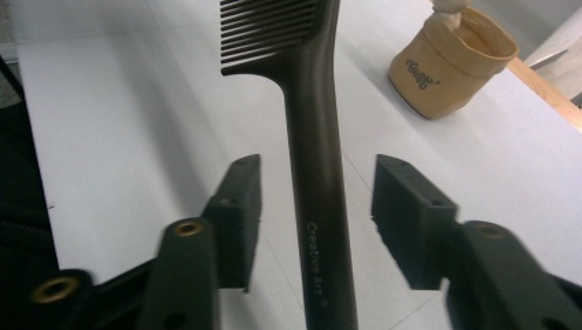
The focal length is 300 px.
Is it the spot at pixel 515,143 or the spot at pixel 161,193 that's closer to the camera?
the spot at pixel 161,193
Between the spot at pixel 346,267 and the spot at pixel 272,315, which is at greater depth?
the spot at pixel 272,315
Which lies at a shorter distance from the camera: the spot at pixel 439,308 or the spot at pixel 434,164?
the spot at pixel 439,308
